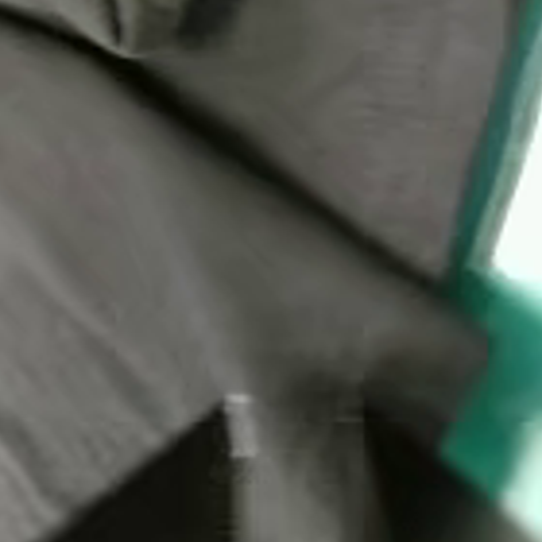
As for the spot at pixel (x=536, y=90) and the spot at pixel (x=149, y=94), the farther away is the spot at pixel (x=149, y=94).
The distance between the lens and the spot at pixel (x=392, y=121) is 137 mm.
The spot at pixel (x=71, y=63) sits 173 mm from the camera.
